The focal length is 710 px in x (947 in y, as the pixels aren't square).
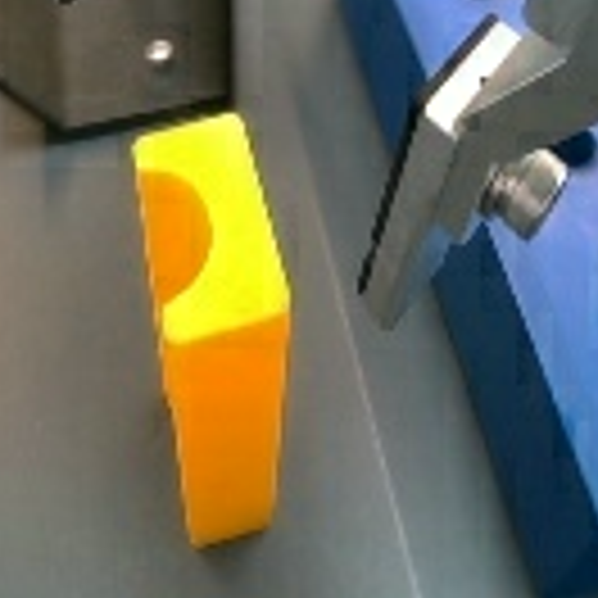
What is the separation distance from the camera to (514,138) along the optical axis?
0.105m

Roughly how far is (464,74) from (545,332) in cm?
12.8

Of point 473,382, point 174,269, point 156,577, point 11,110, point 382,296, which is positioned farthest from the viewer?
point 11,110

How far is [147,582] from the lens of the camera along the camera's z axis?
9.07 inches

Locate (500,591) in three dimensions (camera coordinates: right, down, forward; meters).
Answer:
(0.062, 0.069, 0.241)

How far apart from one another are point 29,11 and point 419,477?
8.89 inches

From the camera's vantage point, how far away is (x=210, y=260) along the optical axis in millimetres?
163

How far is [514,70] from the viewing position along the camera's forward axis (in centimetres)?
10.2

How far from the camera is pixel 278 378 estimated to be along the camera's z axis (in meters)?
0.177

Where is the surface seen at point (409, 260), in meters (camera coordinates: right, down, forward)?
(0.018, -0.005, 0.124)

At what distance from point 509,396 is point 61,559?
5.93 inches

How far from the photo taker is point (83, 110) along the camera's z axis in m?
0.305

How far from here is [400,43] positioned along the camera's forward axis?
11.17 inches

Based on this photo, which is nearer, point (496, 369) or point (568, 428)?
point (568, 428)

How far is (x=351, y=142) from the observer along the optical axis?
31.6 cm

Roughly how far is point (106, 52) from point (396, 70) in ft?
0.437

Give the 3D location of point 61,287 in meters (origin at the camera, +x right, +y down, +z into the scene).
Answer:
(-0.095, -0.003, 0.274)

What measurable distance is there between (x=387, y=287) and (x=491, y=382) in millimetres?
131

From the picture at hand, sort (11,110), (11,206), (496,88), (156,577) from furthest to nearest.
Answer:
(11,110) > (11,206) > (156,577) > (496,88)

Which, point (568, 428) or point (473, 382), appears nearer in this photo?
point (568, 428)

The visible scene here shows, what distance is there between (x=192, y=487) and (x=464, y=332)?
0.112 m

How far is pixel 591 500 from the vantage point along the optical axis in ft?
0.666

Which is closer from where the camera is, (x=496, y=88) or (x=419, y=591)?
(x=496, y=88)
